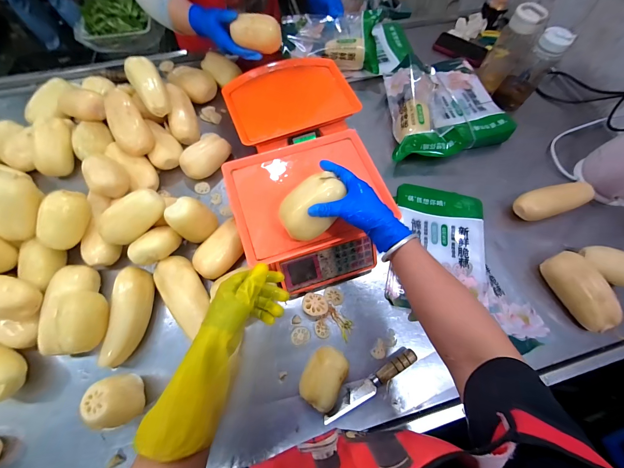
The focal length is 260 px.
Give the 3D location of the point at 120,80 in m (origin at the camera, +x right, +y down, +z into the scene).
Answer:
(-0.532, -0.426, 0.737)

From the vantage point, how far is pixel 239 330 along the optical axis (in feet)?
1.164

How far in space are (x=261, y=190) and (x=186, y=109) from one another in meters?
0.337

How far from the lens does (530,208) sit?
1.882ft

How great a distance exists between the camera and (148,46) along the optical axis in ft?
5.135

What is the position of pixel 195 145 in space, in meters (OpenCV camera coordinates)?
(-0.272, -0.207, 0.620)

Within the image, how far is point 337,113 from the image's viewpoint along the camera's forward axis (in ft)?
1.960

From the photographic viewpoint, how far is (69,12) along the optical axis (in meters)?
1.537

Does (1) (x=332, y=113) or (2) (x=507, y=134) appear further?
(2) (x=507, y=134)

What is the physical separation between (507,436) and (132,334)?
556mm

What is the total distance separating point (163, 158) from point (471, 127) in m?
0.748

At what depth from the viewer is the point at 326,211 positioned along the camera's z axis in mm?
408

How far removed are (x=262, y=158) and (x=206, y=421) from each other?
454mm

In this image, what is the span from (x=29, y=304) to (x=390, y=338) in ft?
2.164

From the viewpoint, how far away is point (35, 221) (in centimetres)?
49.8

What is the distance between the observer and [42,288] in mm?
488

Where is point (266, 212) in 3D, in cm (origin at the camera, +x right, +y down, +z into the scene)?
(-8.8, -4.1, 51.2)

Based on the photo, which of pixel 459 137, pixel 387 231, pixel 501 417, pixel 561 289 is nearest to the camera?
pixel 501 417

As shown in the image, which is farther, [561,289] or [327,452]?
[561,289]

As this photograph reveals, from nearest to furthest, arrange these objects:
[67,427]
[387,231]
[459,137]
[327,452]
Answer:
[327,452] < [387,231] < [67,427] < [459,137]

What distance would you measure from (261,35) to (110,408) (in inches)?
28.62

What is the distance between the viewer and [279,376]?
49.4 cm

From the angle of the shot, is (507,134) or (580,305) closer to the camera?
(580,305)
